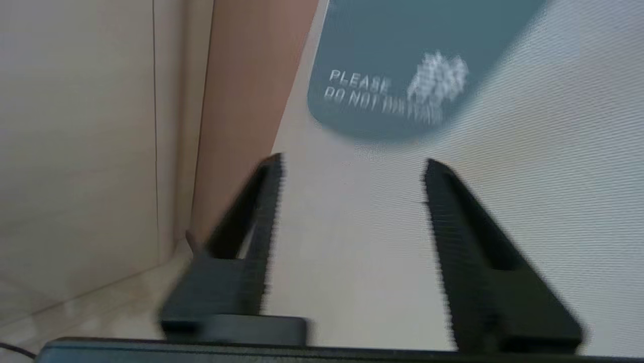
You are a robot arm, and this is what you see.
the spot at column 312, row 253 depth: 37.1 cm
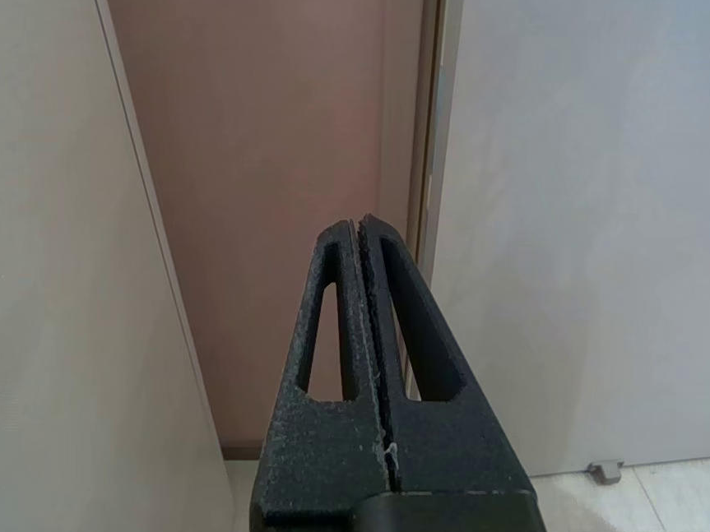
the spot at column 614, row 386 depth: 78.5 cm
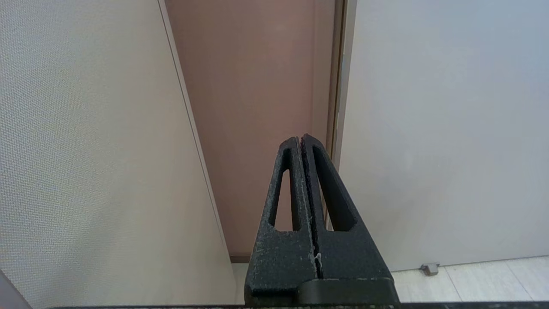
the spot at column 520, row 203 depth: 70.5 cm
